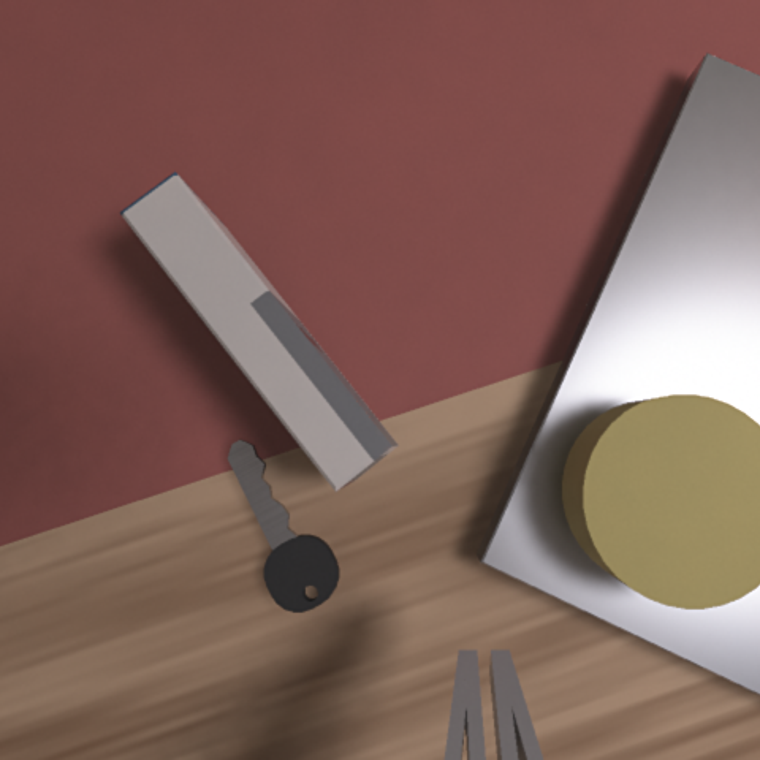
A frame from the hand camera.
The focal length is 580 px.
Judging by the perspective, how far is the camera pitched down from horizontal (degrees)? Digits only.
82
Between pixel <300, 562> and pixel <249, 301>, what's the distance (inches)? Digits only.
2.8
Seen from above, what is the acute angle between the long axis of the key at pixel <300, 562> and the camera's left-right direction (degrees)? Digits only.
63
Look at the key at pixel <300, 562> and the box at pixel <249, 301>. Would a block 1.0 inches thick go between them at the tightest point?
no
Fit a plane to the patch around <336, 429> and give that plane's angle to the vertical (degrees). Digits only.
90
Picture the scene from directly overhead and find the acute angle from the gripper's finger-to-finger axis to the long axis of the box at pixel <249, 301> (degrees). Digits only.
52
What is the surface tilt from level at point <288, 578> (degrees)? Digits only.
0
